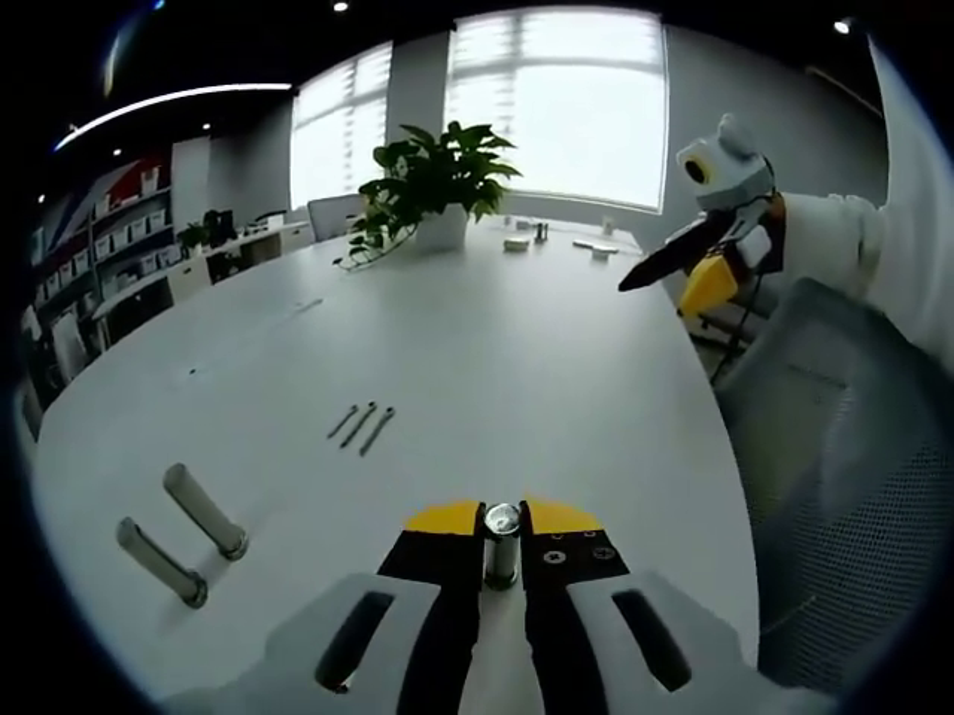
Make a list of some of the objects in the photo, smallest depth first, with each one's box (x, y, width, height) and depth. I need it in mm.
1. green potted plant: [349, 122, 173, 145]; 692 mm
2. mesh office chair: [307, 194, 58, 49]; 1359 mm

